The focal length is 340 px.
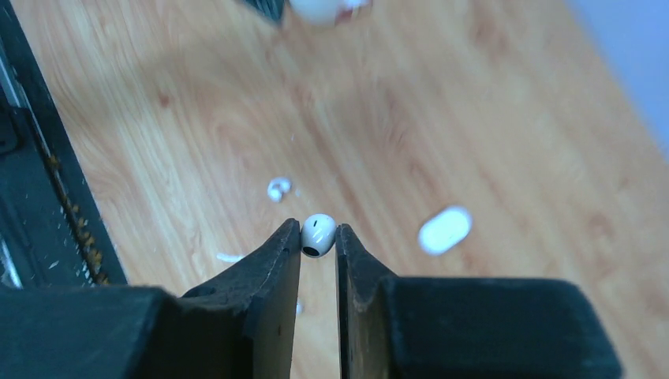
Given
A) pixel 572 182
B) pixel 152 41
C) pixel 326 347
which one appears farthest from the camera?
pixel 572 182

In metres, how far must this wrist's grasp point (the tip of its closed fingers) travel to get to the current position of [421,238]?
0.28

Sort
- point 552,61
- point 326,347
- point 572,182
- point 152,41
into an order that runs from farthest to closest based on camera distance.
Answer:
1. point 552,61
2. point 572,182
3. point 152,41
4. point 326,347

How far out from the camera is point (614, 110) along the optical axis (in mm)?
482

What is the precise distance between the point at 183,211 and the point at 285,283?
0.35 m

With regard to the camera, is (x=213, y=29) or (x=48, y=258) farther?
(x=213, y=29)

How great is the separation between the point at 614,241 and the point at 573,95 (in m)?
0.21

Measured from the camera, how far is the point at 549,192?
0.45 meters

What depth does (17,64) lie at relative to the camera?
40.3 centimetres

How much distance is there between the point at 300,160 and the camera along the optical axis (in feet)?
1.37

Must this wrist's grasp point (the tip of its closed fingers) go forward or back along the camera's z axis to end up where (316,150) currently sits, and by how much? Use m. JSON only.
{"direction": "forward", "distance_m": 0.273}

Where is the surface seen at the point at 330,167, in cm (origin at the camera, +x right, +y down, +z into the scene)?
(0.0, -2.4, 42.0)

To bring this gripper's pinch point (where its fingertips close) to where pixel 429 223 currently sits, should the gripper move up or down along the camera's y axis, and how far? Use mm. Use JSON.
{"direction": "down", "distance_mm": 26}

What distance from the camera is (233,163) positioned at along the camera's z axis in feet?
1.34

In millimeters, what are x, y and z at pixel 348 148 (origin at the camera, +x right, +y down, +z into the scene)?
(22, -49, 427)

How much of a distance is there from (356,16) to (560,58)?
0.993 feet

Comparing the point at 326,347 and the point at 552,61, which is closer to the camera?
the point at 326,347

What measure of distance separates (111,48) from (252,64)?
6.86 inches

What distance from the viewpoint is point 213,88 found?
1.385 ft

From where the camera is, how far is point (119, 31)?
42.3 cm

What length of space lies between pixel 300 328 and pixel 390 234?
0.35 meters

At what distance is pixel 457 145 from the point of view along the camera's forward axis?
0.45 meters

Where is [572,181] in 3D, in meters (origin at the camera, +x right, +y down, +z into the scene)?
(0.326, -0.008, 0.454)

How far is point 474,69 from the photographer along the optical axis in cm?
46.8

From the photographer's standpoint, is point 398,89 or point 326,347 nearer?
point 326,347

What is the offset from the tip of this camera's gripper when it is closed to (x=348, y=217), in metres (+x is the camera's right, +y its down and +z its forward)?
(0.027, 0.018, 0.262)

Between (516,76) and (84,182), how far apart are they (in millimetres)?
575
